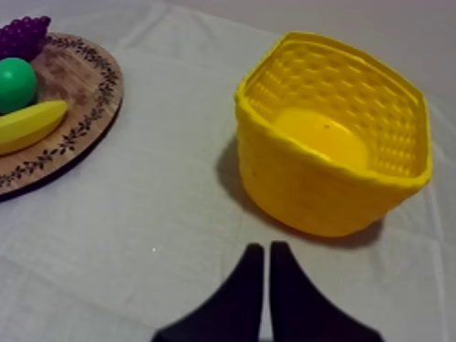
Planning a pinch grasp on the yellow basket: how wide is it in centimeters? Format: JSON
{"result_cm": 16.8}
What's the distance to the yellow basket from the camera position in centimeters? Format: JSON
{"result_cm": 44.7}
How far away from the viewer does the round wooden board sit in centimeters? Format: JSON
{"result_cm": 37.9}
